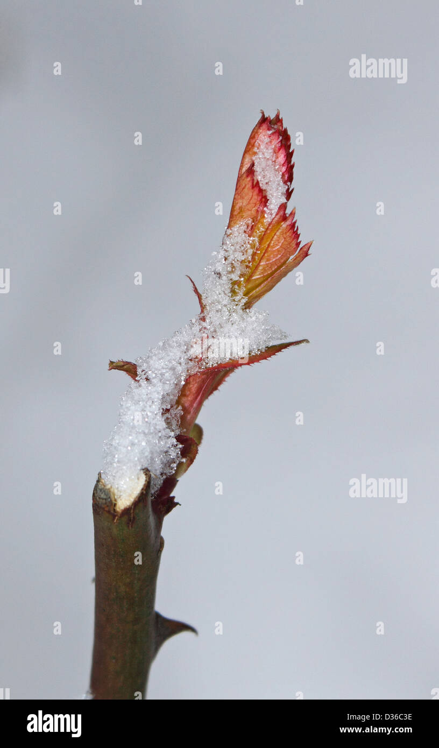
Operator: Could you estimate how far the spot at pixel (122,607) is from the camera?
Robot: About 13.9 cm.
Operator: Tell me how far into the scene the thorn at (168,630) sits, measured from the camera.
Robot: About 15.1 cm.
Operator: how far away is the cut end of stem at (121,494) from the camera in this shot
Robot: About 13.0 cm.
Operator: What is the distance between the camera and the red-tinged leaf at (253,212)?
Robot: About 13.3 cm.
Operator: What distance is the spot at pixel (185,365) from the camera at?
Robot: About 14.1 cm.
